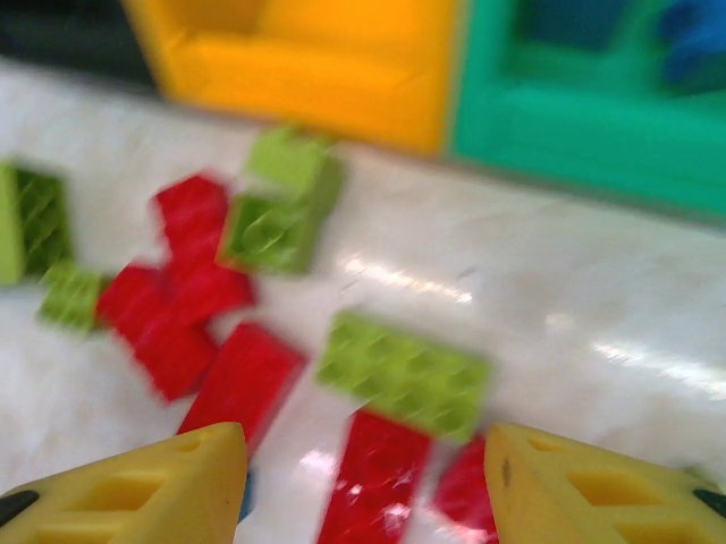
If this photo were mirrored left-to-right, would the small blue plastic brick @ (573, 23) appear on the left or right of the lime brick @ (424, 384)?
left
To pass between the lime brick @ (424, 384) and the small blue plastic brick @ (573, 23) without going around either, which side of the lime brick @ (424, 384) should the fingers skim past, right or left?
right
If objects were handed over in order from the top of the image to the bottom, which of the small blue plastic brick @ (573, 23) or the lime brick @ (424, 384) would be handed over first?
the small blue plastic brick
